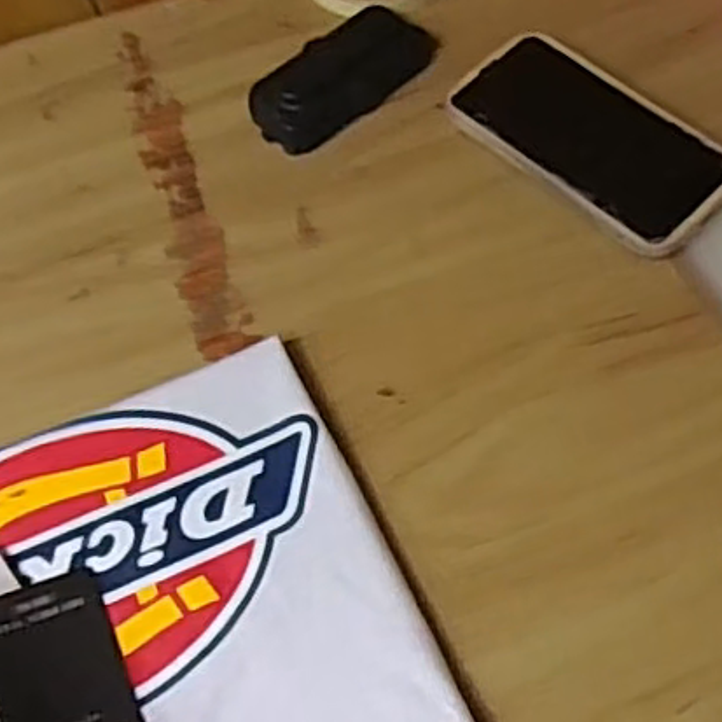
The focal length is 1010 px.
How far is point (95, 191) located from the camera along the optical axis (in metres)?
0.582

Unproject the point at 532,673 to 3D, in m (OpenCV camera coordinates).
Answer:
(0.072, 0.131, 0.418)

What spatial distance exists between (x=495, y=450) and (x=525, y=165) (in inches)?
6.44

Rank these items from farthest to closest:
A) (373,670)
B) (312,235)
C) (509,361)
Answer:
(312,235) → (509,361) → (373,670)

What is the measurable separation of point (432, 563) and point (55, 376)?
21.9cm

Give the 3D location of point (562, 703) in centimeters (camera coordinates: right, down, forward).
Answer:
(8.3, 14.2, 41.1)

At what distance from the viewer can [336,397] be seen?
0.495m

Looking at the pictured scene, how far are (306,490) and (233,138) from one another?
0.228 m

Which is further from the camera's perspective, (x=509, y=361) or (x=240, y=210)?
(x=240, y=210)

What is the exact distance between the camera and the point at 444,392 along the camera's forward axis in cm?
49.4

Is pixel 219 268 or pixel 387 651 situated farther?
pixel 219 268

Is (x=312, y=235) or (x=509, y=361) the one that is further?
(x=312, y=235)

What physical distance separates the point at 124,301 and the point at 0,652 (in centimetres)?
18.8

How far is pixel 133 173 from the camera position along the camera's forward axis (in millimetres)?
584

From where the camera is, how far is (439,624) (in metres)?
0.433

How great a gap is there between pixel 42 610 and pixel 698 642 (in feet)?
0.911

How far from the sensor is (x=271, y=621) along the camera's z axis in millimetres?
437

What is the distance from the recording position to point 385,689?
16.20 inches

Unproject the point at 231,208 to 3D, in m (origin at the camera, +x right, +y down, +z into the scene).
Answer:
(-0.068, -0.083, 0.562)

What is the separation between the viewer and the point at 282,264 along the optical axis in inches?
21.29

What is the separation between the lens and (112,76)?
624 millimetres

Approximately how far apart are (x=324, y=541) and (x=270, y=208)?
19.8 centimetres

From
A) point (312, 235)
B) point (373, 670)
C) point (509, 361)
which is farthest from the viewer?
point (312, 235)
